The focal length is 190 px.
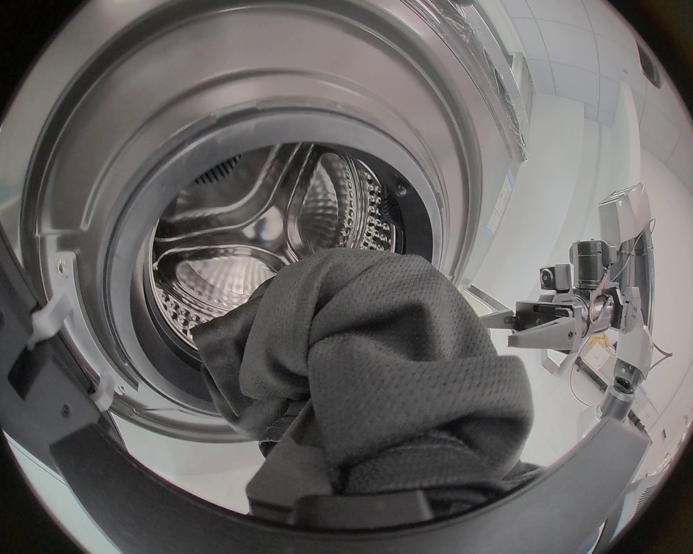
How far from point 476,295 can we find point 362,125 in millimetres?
2570

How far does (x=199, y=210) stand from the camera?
27.9 centimetres

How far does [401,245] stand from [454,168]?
0.380 feet

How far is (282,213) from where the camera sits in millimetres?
358

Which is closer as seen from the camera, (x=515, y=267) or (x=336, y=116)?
(x=336, y=116)

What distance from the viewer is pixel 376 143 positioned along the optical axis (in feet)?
0.32

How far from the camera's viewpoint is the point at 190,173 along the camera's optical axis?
6.1 centimetres

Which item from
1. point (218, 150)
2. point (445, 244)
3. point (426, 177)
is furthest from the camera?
point (445, 244)

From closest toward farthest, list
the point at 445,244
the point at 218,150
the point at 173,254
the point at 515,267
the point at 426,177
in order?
the point at 218,150
the point at 426,177
the point at 445,244
the point at 173,254
the point at 515,267

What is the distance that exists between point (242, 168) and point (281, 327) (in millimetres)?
336

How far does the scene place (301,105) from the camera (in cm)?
6.9

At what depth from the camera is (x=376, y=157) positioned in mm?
103

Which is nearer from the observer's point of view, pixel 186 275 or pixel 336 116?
pixel 336 116

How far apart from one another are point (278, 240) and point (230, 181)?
153mm

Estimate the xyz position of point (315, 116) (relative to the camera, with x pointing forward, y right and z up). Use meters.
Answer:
(0.074, -0.015, 0.078)

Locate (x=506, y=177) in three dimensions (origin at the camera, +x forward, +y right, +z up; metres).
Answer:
(0.201, 0.235, 0.146)

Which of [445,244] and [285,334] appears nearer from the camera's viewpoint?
[285,334]

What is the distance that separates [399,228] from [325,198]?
0.829 ft

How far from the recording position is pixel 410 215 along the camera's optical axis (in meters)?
0.18

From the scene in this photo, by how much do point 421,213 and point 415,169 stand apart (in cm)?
4.8

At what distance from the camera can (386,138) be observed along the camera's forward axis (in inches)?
3.86

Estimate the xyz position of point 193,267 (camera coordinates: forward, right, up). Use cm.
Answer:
(32.2, -31.5, 2.0)

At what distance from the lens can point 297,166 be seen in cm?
33.3
